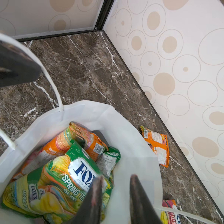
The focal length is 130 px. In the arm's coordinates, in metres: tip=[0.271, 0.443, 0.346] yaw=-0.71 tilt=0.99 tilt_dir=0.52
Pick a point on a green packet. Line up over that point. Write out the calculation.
Green packet: pixel (61, 174)
Spot straight below the gripper: (74, 177)
Offset right in the picture ≈ -0.022 m
Offset up in the picture ≈ 0.005 m
Picture right, in the arm's axes = (cos(yaw), sin(yaw)) = (cos(-0.71), sin(-0.71)) = (0.758, -0.652)
Picture up, in the arm's axes = (-sin(yaw), cos(yaw)) = (0.652, 0.758)
Move = offset right * picture right + offset up * picture up = -0.022 * (0.758, -0.652) + 0.005 * (0.652, 0.758) = (-0.013, 0.018) m
Target = tip + move = (0.271, 0.443) + (-0.013, 0.018) = (0.258, 0.461) m
Length of the move = sqrt((-0.013)^2 + 0.018^2) = 0.022 m
Already lined up (within 0.02 m)? 0.022 >= 0.02, so no
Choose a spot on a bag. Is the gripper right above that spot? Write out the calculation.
Bag: pixel (136, 139)
Spot straight below the gripper: (74, 177)
Offset right in the picture ≈ 0.097 m
Offset up in the picture ≈ 0.061 m
Picture right, in the arm's axes = (cos(yaw), sin(yaw)) = (cos(-0.71), sin(-0.71)) = (0.758, -0.652)
Picture up, in the arm's axes = (-sin(yaw), cos(yaw)) = (0.652, 0.758)
Move = offset right * picture right + offset up * picture up = 0.097 * (0.758, -0.652) + 0.061 * (0.652, 0.758) = (0.113, -0.017) m
Target = tip + move = (0.271, 0.443) + (0.113, -0.017) = (0.384, 0.426) m
Length of the move = sqrt(0.113^2 + (-0.017)^2) = 0.114 m
Lined up (within 0.02 m)? 0.114 >= 0.02, so no
